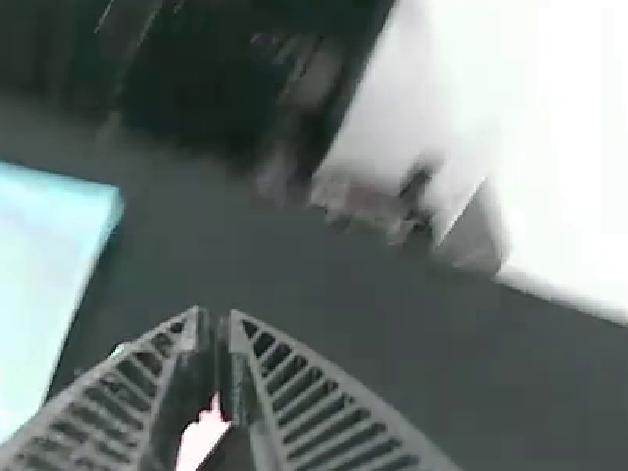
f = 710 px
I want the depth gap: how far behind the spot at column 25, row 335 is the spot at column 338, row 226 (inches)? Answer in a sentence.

The depth gap between the spot at column 25, row 335 and the farther spot at column 338, row 226 is 5.4 in.

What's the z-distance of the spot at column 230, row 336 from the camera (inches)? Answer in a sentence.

The spot at column 230, row 336 lies at roughly 4.8 in from the camera.

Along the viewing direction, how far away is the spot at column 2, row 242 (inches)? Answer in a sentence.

The camera sees the spot at column 2, row 242 at a depth of 15.6 in.

